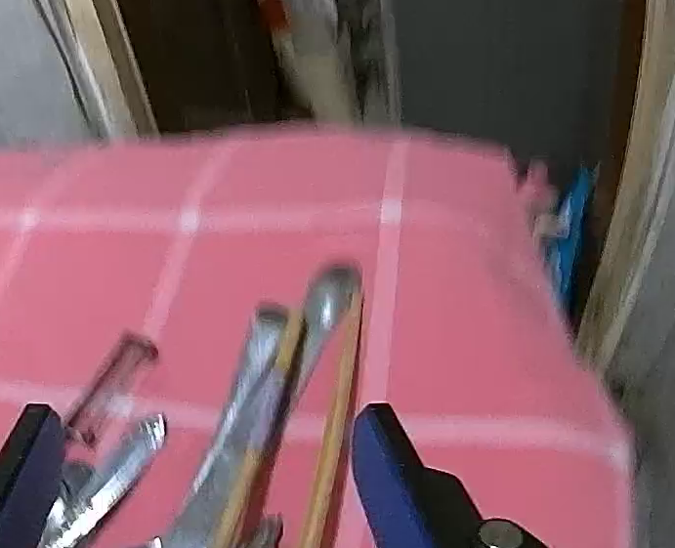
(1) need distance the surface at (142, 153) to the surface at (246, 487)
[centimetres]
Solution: Between the surface at (142, 153) and the surface at (246, 487), the distance is 23.2 cm.
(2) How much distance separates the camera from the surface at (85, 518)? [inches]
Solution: The depth of the surface at (85, 518) is 7.8 in.
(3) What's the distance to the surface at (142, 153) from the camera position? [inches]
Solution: Seen from the camera, the surface at (142, 153) lies at a depth of 13.9 in.
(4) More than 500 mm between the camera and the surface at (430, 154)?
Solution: No
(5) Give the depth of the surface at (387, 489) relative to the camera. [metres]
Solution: The surface at (387, 489) is at a depth of 0.098 m.
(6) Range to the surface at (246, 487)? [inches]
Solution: The surface at (246, 487) has a depth from the camera of 7.8 in.
